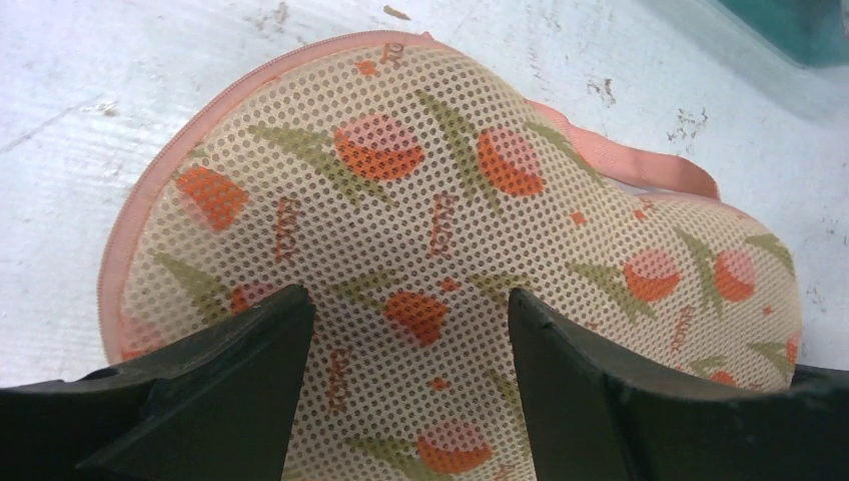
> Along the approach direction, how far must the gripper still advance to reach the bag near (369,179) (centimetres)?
The bag near (369,179) lies ahead of the gripper tips, along the gripper axis, by 2.6cm.
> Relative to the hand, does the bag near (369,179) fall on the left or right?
In this image, the bag near (369,179) sits on the gripper's left.
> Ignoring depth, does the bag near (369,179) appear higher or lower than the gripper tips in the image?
In the image, the bag near (369,179) appears higher than the gripper tips.
